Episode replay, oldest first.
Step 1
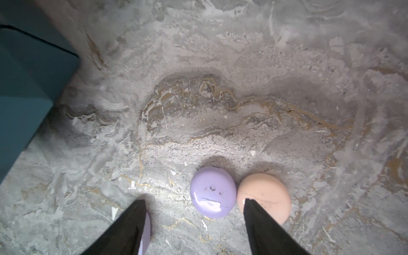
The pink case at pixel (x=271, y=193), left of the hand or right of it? Right
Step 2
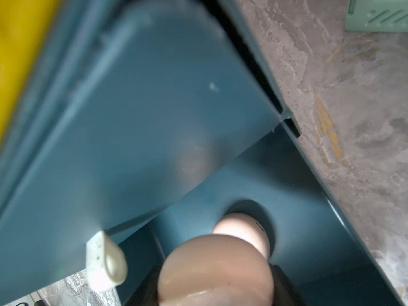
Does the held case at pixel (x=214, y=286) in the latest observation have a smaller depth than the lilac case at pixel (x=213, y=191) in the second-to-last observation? Yes
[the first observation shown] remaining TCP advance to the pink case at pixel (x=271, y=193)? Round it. Approx. 3 cm
